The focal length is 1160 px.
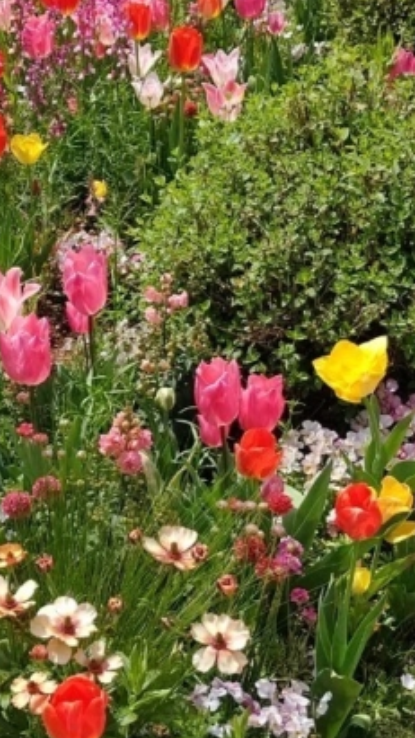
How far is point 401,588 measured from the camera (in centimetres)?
278

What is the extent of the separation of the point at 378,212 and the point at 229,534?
1215 millimetres

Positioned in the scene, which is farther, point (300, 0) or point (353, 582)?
point (300, 0)

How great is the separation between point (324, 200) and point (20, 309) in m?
1.18

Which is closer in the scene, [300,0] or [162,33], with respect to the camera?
[162,33]

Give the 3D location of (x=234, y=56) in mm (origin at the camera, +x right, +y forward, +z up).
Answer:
(79, 3666, 965)

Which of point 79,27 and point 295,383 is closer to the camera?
point 295,383

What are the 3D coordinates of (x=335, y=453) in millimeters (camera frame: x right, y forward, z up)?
(344, 3193, -232)

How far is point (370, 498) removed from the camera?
2.32 metres

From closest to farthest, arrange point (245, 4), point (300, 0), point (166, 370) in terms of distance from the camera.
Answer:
point (166, 370) → point (245, 4) → point (300, 0)

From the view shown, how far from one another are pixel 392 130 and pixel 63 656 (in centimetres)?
210

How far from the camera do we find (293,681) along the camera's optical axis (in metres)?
2.55

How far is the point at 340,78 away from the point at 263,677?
201 cm

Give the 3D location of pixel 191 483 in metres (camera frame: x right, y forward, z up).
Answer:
(-0.04, 2.98, -0.30)

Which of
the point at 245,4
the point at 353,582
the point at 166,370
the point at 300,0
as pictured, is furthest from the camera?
the point at 300,0

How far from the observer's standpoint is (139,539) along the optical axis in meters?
2.31

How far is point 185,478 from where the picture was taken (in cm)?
303

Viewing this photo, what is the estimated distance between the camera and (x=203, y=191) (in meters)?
3.47

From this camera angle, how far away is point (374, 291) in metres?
3.30

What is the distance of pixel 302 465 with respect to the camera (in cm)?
316

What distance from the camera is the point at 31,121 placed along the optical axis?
4.06 meters

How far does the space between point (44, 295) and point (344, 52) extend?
4.26ft

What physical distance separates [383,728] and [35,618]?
107cm
